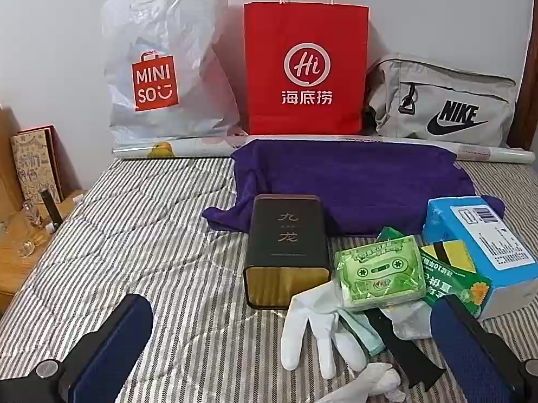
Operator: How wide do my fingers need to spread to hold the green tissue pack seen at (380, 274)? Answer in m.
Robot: 0.072 m
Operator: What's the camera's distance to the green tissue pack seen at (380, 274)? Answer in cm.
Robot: 27.3 cm
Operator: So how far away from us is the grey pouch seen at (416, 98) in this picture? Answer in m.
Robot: 0.600 m
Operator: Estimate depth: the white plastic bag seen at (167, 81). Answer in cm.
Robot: 51.6 cm
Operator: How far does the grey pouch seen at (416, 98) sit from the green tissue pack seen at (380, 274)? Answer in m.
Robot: 0.453 m
